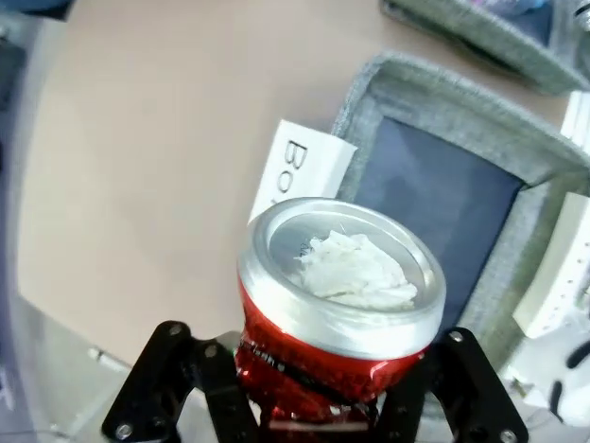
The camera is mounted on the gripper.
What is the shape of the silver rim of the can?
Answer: Round
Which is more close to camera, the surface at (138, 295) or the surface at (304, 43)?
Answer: the surface at (304, 43)
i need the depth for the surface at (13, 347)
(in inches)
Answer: 64.8 inches
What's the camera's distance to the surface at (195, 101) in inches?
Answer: 12.9 inches
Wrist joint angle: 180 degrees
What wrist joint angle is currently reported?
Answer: 180 degrees
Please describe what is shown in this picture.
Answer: A black gripper holds a red and silver can with crumpled white material on its end, above a beige surface with grey fabric bins that have dark interiors.
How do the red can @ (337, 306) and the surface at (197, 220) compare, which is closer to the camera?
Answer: the red can @ (337, 306)
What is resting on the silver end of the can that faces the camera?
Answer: A crumpled white material
